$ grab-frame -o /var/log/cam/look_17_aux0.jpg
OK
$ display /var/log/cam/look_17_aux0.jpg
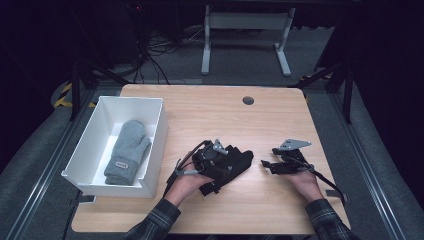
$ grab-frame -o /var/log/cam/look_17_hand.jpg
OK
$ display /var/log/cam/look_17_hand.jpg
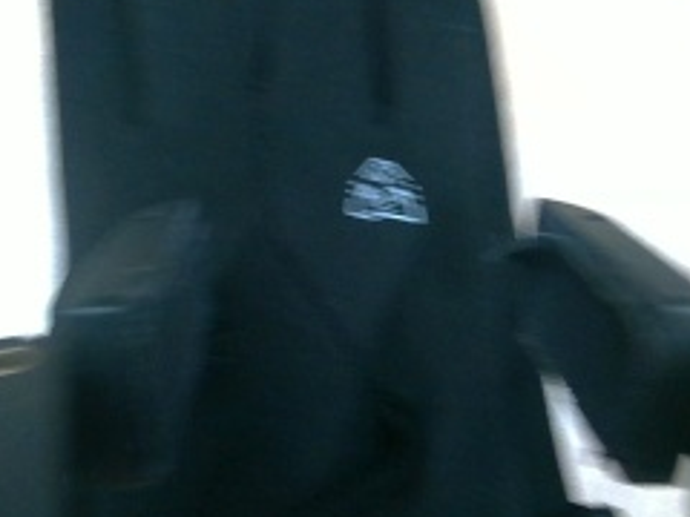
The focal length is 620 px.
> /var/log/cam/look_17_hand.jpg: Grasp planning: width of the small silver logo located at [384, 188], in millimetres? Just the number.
18
